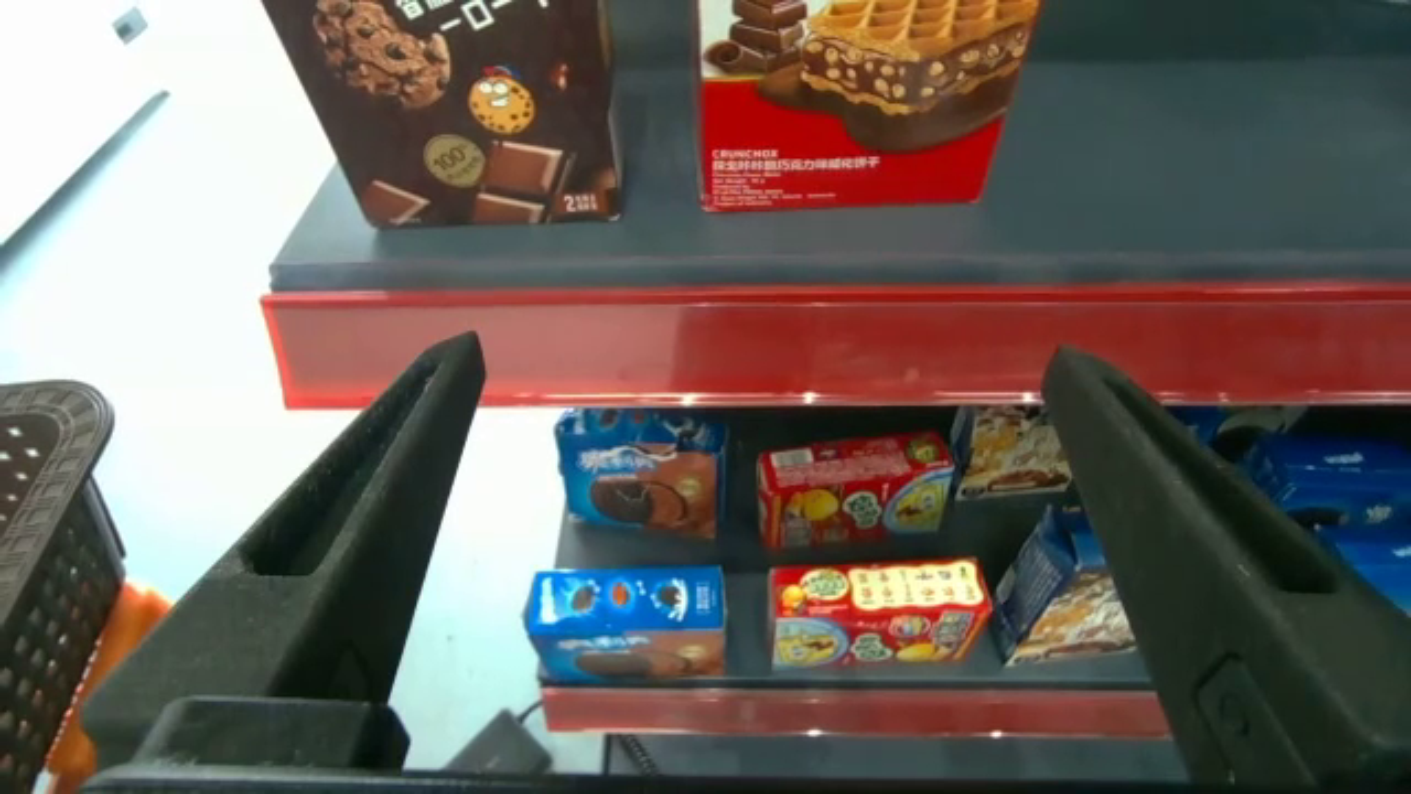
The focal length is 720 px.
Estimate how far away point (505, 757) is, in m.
1.01
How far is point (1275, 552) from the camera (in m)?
0.09
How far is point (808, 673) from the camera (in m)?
0.52
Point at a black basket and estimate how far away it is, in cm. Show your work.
Position in the image: (67, 625)
Opposite edges: (61, 382), (61, 724)
Size in pixels = 724 − 382 = 342 px
True size ≈ 13.4 cm
Depth = focal length × true size ÷ size in pixels = 720 × 13.4 ÷ 342 = 28.2 cm
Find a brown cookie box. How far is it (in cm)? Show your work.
Position in the image: (419, 140)
Opposite edges: (316, 113), (609, 113)
Size in pixels = 609 − 316 = 293 px
True size ≈ 8.7 cm
Depth = focal length × true size ÷ size in pixels = 720 × 8.7 ÷ 293 = 21.4 cm
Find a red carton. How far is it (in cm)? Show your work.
Position in the image: (894, 609)
Opposite edges: (771, 618), (989, 608)
Size in pixels = √((989 − 771)² + (618 − 608)²) = 218 px
True size ≈ 14.6 cm
Depth = focal length × true size ÷ size in pixels = 720 × 14.6 ÷ 218 = 48.2 cm
